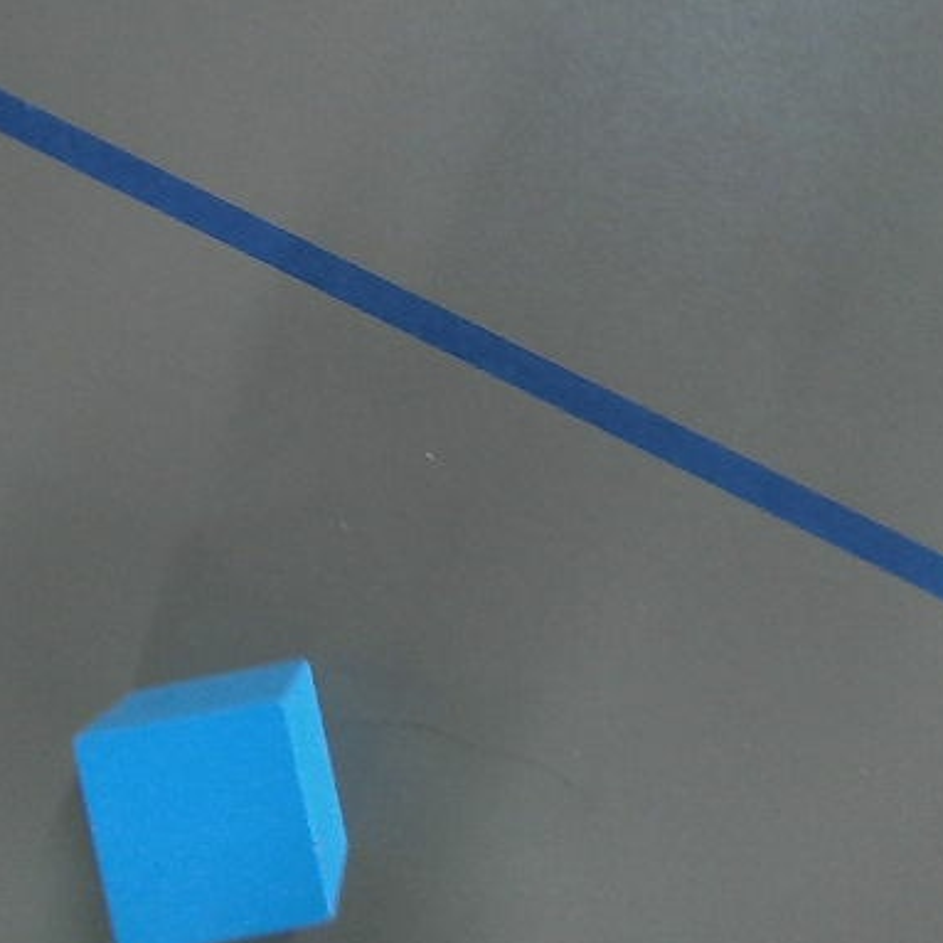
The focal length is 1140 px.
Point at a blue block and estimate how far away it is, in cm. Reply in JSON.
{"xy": [208, 789], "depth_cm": 24.9}
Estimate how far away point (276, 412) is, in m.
0.302
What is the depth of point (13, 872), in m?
0.304
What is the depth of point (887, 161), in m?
0.297
